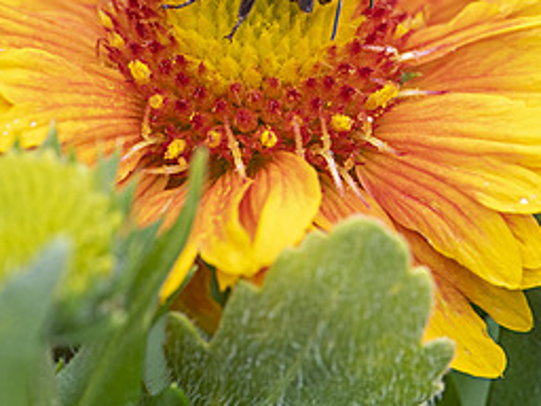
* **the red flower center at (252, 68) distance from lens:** 7.8 inches.
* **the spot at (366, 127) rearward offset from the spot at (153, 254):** 1.1 inches.
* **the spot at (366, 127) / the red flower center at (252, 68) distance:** 0.5 inches.
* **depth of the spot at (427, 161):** 7.6 inches.
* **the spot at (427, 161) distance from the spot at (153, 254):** 1.3 inches.
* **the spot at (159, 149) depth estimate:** 7.7 inches.
